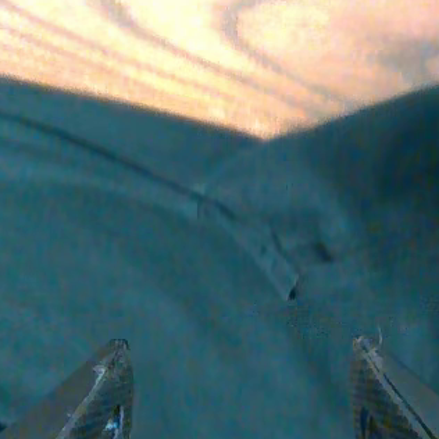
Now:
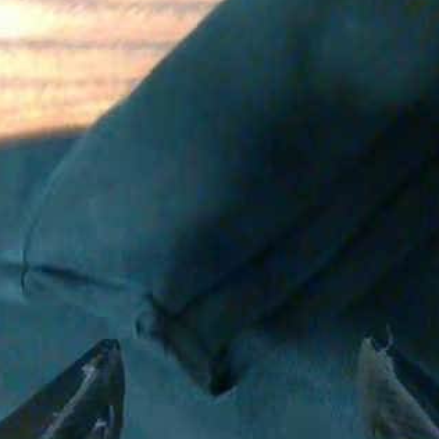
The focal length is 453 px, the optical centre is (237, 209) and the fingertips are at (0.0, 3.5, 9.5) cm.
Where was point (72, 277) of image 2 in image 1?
[228, 212]
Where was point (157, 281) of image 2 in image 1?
[275, 234]
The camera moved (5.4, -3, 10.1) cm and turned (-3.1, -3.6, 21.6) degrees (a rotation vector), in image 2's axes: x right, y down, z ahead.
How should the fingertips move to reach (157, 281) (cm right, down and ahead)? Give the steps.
Same point in image 1: (275, 234)
Lens distortion: small
Without the rotation = (275, 234) rotated by (3.1, 3.6, -21.6) degrees = (305, 189)
Shift in x = 305 - 157 = 148 px
Pixels from centre = 305 - 237 = 68 px
Depth = (focal length * move right - pixels from centre * move ahead) / shift = (453 * 5.4 - 68 * 10.1) / 148 = (2446.2 - 686.8) / 148 = 1759.4 / 148 = 11.9 cm
Right of the camera = (x - centre x) * depth / focal length = (157 - 237) * 11.9 / 453 = -2.1 cm
Down from the camera = (y - centre y) * depth / focal length = (281 - 209) * 11.9 / 453 = 1.9 cm
From the fingertips = (right, down, depth) - fingertips = (-2.1, 1.9, 11.9) - (0.0, 3.5, 9.5) = (-2.1, -1.6, 2.4) cm
Would the fingertips close on that exact spot? no
